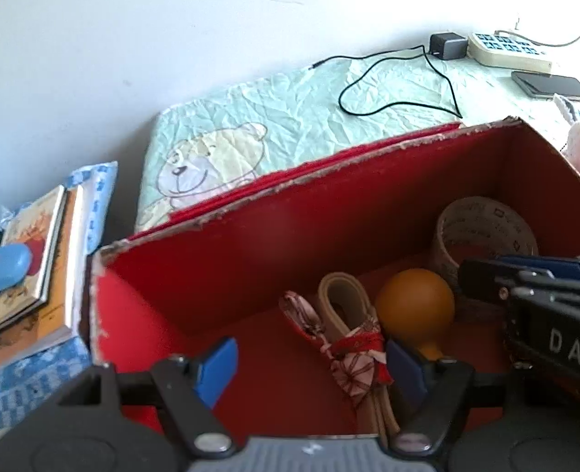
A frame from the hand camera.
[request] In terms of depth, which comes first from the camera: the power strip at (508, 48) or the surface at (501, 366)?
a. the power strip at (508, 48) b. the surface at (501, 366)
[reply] b. the surface at (501, 366)
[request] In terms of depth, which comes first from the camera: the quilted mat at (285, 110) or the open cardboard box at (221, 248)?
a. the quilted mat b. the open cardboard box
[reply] b. the open cardboard box
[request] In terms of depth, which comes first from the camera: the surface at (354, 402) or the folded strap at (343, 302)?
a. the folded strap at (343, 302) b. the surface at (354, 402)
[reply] b. the surface at (354, 402)
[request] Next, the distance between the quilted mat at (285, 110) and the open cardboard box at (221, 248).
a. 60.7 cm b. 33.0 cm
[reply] b. 33.0 cm
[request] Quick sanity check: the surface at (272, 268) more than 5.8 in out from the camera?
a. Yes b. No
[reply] a. Yes
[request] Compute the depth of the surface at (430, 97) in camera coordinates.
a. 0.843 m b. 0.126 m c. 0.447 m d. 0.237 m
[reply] c. 0.447 m
